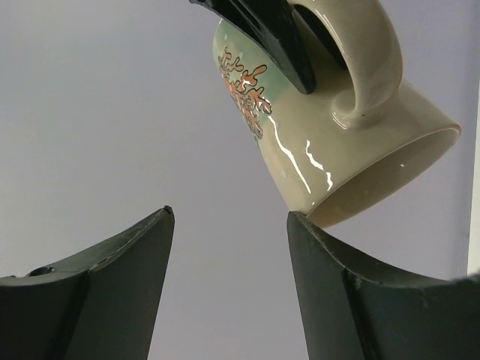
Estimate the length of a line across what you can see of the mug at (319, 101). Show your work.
True size ≈ 8.0 cm
Opposite edges: (253, 135), (401, 59)
Size in pixels = √((401 - 253)² + (135 - 59)²) = 166 px
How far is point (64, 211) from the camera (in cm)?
47.4
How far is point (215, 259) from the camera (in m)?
0.57
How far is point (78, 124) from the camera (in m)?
0.47
